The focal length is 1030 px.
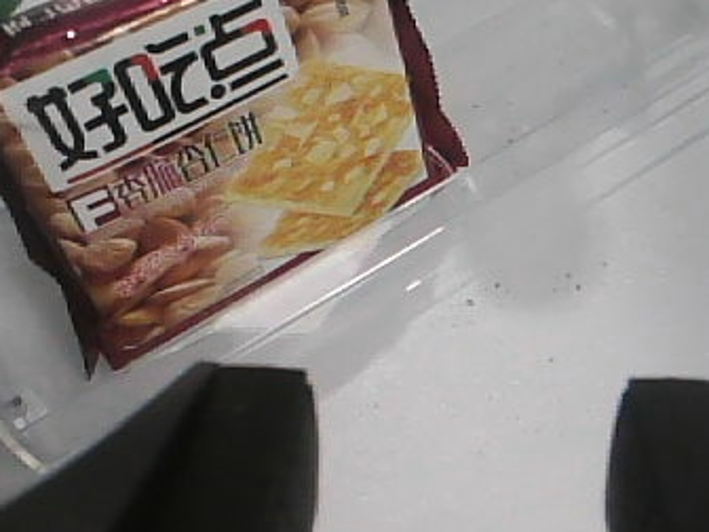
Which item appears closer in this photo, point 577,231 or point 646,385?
point 646,385

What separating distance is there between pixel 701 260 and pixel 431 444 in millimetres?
124

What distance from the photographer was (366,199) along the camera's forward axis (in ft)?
1.192

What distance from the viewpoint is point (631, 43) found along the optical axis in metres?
0.432

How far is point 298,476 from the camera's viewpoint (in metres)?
0.108

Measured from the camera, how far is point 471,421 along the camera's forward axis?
35.5cm

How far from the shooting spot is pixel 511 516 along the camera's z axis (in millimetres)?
339

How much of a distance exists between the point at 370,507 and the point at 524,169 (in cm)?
14.4

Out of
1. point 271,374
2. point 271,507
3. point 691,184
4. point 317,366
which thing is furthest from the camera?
point 691,184

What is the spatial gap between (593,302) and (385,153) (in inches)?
3.74

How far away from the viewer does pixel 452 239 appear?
39.0 cm

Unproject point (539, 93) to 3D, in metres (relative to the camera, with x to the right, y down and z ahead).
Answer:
(0.076, -0.071, 0.421)

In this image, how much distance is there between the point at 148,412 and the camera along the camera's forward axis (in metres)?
0.107

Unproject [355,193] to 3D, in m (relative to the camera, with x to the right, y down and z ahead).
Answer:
(0.000, -0.025, 0.359)

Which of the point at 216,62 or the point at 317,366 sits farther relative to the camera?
the point at 317,366

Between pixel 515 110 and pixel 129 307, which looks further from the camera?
pixel 515 110

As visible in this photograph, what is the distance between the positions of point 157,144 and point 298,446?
0.211m

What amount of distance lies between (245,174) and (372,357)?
8.4 centimetres

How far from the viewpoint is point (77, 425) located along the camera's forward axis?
0.362 metres

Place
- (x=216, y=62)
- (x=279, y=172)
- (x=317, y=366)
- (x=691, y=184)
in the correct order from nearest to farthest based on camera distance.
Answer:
(x=216, y=62), (x=279, y=172), (x=317, y=366), (x=691, y=184)

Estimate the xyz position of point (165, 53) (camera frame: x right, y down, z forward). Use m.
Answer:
(-0.052, -0.059, 0.291)

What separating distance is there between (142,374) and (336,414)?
0.222 feet

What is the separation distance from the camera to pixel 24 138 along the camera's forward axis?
0.942 ft
